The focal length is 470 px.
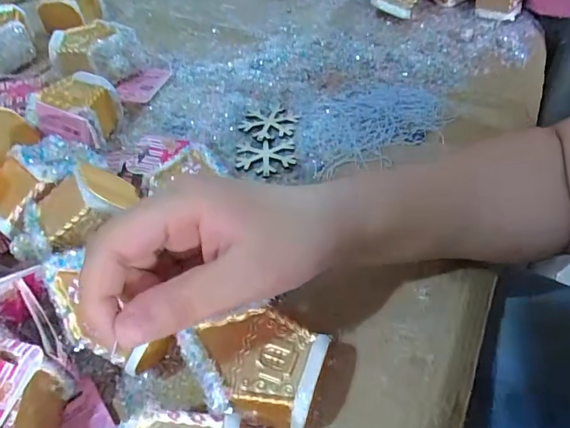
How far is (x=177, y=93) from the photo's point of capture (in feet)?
1.59

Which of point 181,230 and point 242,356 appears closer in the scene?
point 181,230

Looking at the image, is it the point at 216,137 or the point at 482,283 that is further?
the point at 216,137

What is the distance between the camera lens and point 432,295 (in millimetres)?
325

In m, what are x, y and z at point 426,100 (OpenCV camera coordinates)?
(0.140, -0.112, 0.461)

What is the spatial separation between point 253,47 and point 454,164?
0.31m

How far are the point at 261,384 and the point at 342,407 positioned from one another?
0.06 m

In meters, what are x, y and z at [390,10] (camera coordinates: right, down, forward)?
(0.124, -0.240, 0.554)

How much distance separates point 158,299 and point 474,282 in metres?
0.24

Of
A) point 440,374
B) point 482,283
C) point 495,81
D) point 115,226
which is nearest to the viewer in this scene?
point 115,226

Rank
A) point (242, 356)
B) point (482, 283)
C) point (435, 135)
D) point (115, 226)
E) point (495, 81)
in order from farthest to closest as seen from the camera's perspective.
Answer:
point (495, 81) → point (435, 135) → point (482, 283) → point (242, 356) → point (115, 226)

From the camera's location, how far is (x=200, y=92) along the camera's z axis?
485 millimetres

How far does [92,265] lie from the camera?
187 millimetres

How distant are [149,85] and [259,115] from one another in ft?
0.43

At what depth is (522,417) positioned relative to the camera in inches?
15.90

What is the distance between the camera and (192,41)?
0.55 m

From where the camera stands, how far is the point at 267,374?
24.7 centimetres

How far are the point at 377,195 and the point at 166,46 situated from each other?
38.3cm

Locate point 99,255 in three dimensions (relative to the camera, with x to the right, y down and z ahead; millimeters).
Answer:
(-74, 17, 188)

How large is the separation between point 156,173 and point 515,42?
1.409 feet

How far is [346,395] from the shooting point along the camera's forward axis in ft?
0.92

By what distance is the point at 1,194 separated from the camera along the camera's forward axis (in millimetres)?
322

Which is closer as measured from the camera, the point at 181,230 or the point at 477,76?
the point at 181,230
